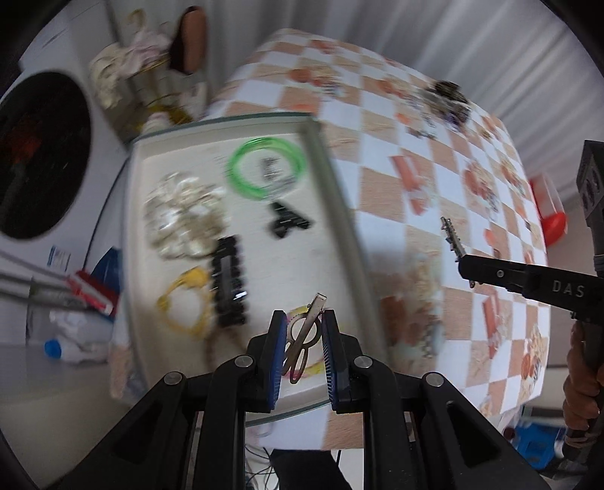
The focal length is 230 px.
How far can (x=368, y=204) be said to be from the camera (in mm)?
260

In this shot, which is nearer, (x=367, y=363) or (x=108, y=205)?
(x=367, y=363)

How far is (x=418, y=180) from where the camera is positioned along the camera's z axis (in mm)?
290

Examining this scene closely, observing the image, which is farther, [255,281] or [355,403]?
[255,281]

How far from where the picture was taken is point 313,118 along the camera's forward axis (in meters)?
0.237

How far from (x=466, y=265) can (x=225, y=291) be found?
198 mm

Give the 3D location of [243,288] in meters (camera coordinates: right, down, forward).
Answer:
(-0.053, 0.027, 0.195)

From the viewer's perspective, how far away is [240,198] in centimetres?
22.4

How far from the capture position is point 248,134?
0.243 meters

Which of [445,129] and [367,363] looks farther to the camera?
[445,129]

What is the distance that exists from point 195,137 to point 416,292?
12.22 inches

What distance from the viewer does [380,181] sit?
27.4 cm

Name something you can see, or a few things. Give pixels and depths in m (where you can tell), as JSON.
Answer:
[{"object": "red container", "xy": [551, 215]}, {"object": "yellow ring", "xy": [185, 305]}, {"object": "white tray", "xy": [339, 210], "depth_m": 0.223}, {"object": "black beaded band", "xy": [228, 281]}, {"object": "black bow clip", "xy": [286, 221], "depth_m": 0.218}, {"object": "green bangle", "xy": [266, 167]}]

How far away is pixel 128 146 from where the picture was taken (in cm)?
79.4

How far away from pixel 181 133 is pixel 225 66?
72.1 centimetres

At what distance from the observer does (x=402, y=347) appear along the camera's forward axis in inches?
8.77

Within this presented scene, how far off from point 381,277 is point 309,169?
144 millimetres

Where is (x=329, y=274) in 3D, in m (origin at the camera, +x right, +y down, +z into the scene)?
(0.024, 0.016, 0.224)
